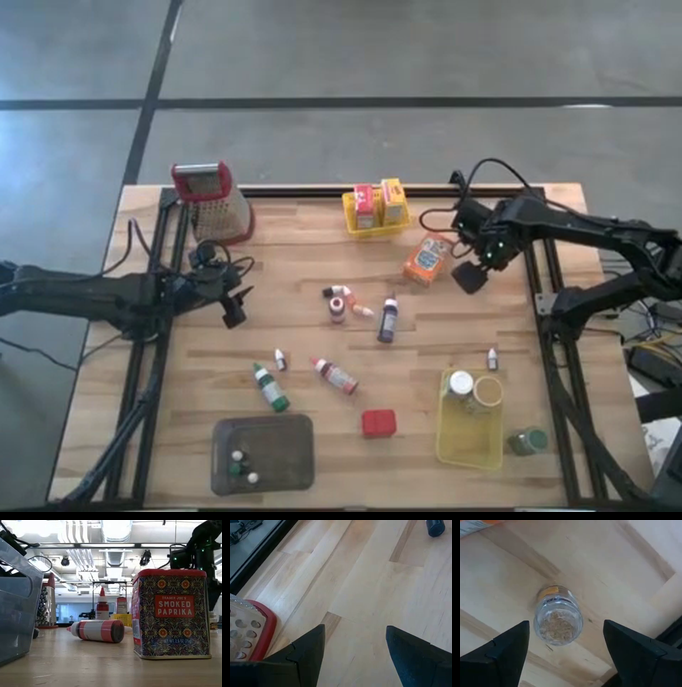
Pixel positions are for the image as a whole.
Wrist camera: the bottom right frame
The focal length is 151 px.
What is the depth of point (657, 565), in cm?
15.4
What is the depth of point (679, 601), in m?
0.168
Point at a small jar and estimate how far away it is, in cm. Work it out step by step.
Position in the image: (557, 618)
Opposite edges: (535, 615), (581, 615)
Apparent size = 581 - 535 = 46 px
Physical size: about 3.6 cm
Depth = focal length * physical size / apparent size = 151 * 3.6 / 46 = 11.8 cm
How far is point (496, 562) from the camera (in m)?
0.150
